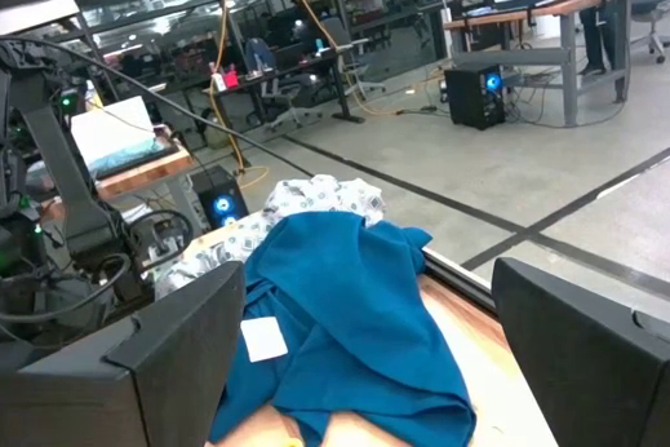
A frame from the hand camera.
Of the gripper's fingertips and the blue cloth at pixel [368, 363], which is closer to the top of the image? The gripper's fingertips.
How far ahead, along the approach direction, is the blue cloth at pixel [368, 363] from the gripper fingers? 25.5 cm.
